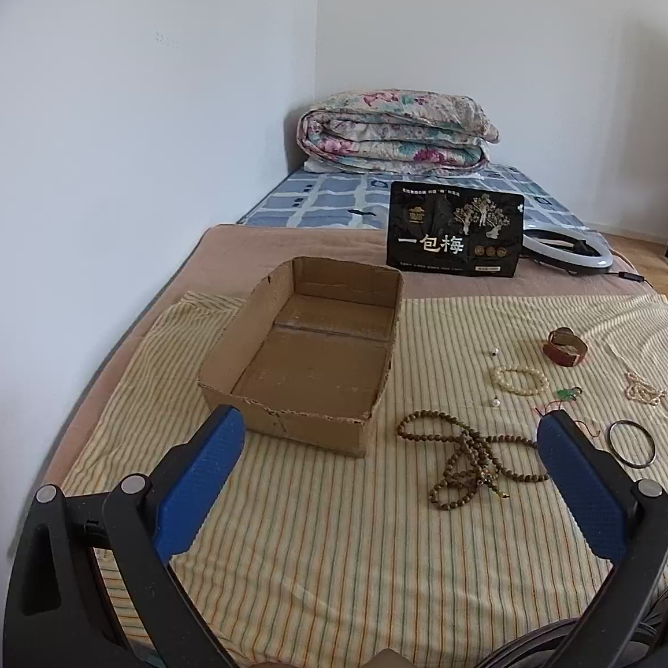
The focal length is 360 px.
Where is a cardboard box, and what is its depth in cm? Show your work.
Location: (303, 357)
Edges: (227, 326), (389, 366)
Span in pixels = sqrt((389 - 227)^2 + (366 - 326)^2) = 167 px
Physical span ≈ 18.9 cm
Depth = focal length * physical span / span in pixels = 360 * 18.9 / 167 = 40.7 cm
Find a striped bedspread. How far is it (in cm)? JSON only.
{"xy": [319, 561], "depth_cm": 22.3}
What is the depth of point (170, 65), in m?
0.420
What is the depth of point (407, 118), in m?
1.121
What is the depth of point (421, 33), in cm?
130.5
